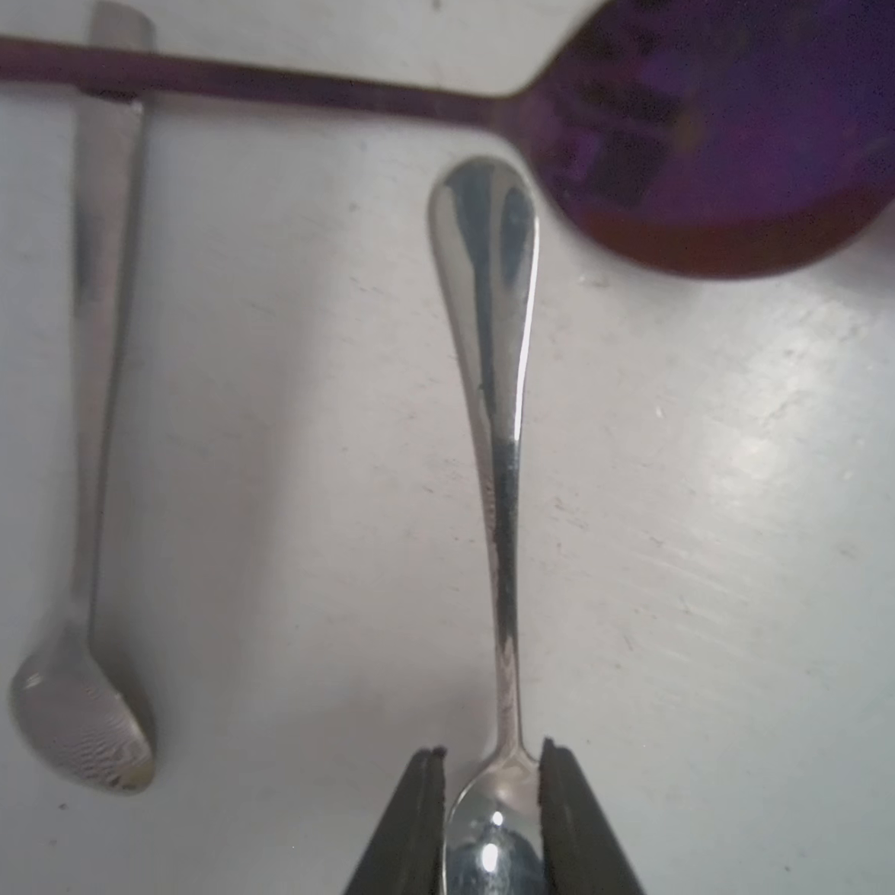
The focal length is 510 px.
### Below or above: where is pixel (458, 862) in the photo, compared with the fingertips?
below

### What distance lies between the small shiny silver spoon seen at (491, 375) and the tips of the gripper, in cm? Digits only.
6.8

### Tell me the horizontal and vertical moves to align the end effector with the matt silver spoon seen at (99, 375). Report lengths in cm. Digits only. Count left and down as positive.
[+7.6, -5.7]

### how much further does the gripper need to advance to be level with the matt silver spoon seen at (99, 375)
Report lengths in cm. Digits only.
4.1

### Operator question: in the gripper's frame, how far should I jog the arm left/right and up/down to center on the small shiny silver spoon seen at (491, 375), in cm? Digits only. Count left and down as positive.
[-0.5, -6.0]

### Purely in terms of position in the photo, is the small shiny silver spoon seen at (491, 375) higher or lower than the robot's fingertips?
higher

